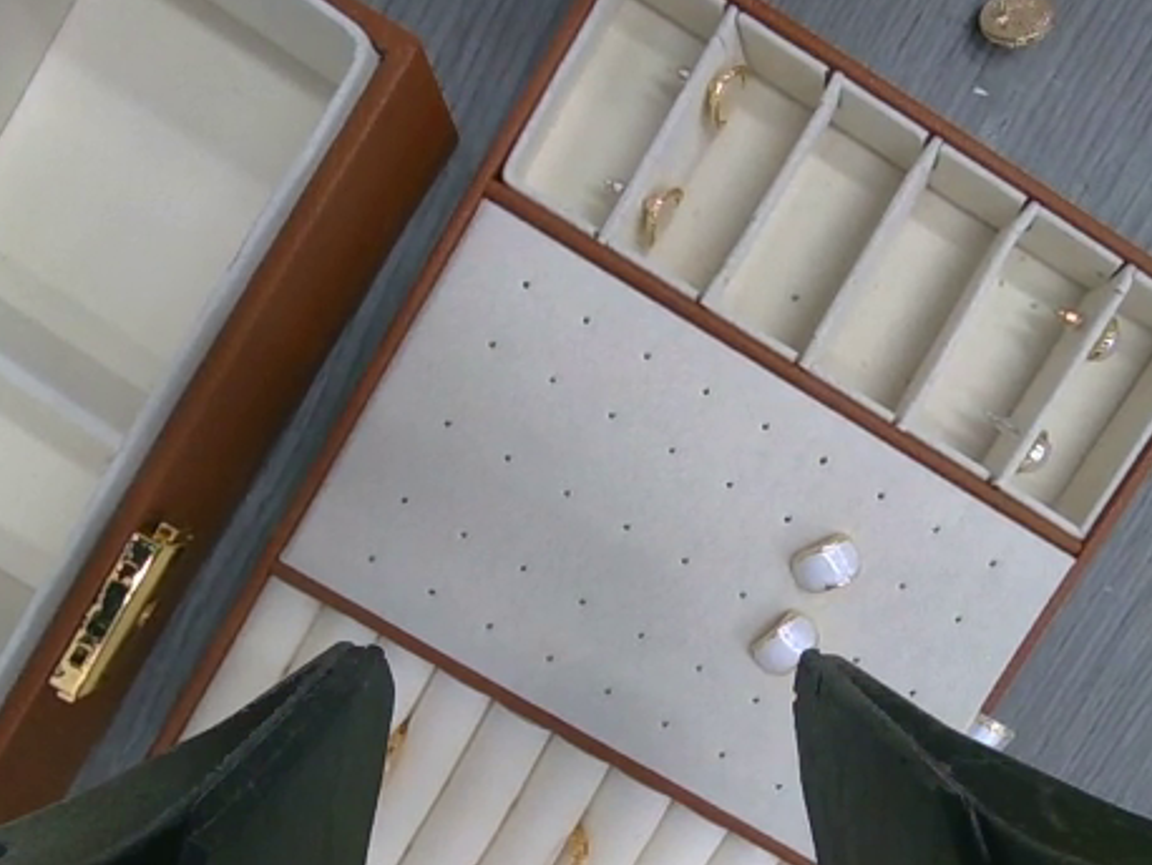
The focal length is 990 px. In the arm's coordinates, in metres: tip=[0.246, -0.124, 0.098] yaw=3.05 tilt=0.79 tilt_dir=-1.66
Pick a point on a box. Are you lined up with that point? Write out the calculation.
Box: at (114, 172)
Going straight down, the gripper lands at: (592, 607)
Offset right in the image ≈ -0.104 m
Offset up in the image ≈ 0.095 m
Image right, in the arm's axes = (cos(yaw), sin(yaw)) = (cos(3.05), sin(3.05)) = (-0.996, 0.091)
Image up, in the arm's axes = (-sin(yaw), cos(yaw)) = (-0.091, -0.996)
Move = offset right * image right + offset up * image up = -0.104 * (-0.996, 0.091) + 0.095 * (-0.091, -0.996) = (0.095, -0.104) m
New position = tip + move = (0.246, -0.124) + (0.095, -0.104) = (0.341, -0.228) m
Length of the move = sqrt(0.095^2 + (-0.104)^2) = 0.141 m
Lined up (within 0.02 m)? 0.141 >= 0.02, so no
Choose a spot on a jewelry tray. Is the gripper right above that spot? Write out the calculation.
Jewelry tray: at (604, 418)
Going straight down, the gripper lands at: (592, 607)
Offset right in the image ≈ 0.003 m
Offset up in the image ≈ 0.039 m
Image right, in the arm's axes = (cos(yaw), sin(yaw)) = (cos(3.05), sin(3.05)) = (-0.996, 0.091)
Image up, in the arm's axes = (-sin(yaw), cos(yaw)) = (-0.091, -0.996)
Move = offset right * image right + offset up * image up = 0.003 * (-0.996, 0.091) + 0.039 * (-0.091, -0.996) = (-0.007, -0.039) m
New position = tip + move = (0.246, -0.124) + (-0.007, -0.039) = (0.239, -0.163) m
Length of the move = sqrt((-0.007)^2 + (-0.039)^2) = 0.040 m
Lined up (within 0.02 m)? 0.040 >= 0.02, so no
